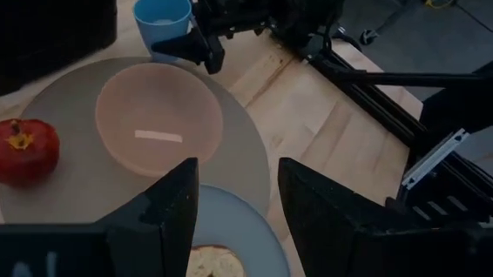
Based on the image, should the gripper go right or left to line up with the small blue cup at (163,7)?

left

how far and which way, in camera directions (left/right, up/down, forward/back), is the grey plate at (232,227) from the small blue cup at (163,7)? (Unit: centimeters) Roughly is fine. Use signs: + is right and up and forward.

[11, -34, -5]

